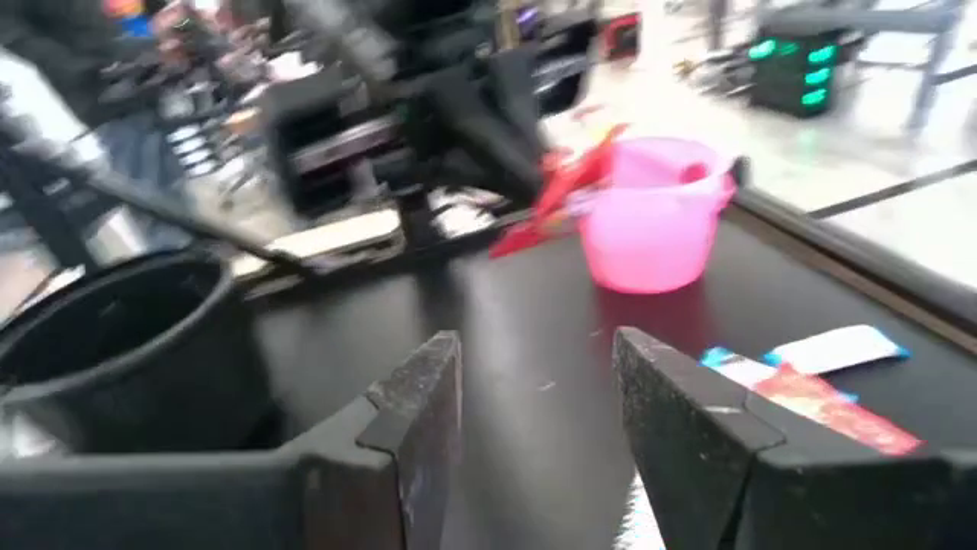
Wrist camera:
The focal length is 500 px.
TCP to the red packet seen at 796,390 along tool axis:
19.7 centimetres
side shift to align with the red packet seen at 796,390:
20.4 centimetres right
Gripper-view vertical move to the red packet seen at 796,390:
Down
